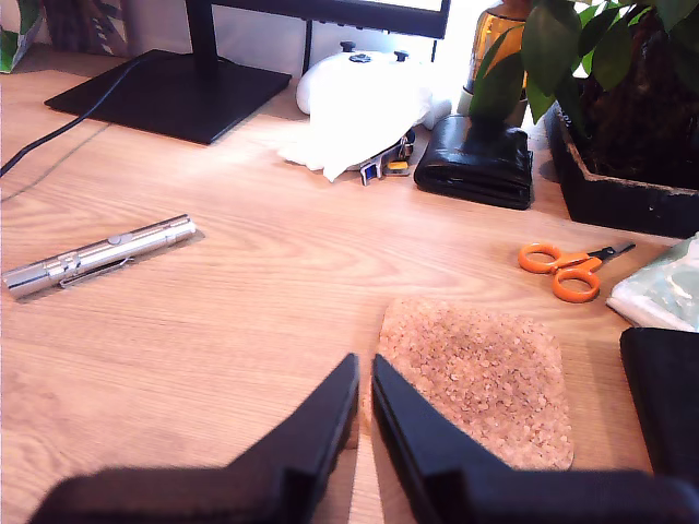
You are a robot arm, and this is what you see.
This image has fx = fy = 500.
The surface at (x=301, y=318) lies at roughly 28.6 centimeters from the camera.
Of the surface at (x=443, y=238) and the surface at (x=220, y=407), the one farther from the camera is the surface at (x=443, y=238).
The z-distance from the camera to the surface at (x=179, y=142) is 44.3 centimeters.
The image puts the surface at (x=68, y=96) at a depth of 49.2 centimeters.
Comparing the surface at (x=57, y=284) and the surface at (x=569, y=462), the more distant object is the surface at (x=57, y=284).
